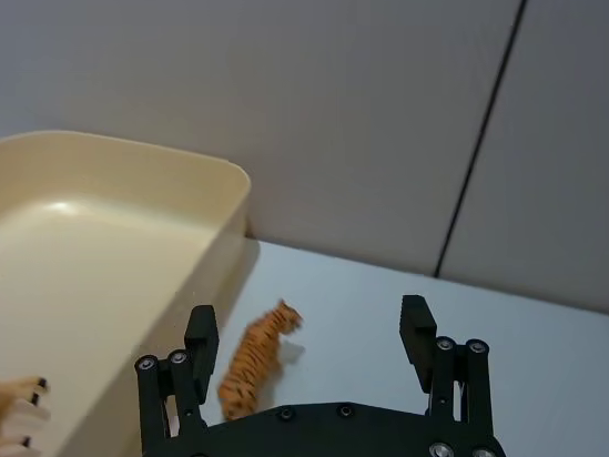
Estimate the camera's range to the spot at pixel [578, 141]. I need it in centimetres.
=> about 31.1 cm
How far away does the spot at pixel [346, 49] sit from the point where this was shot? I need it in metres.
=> about 0.318 m
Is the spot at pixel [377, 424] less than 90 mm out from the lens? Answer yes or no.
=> no
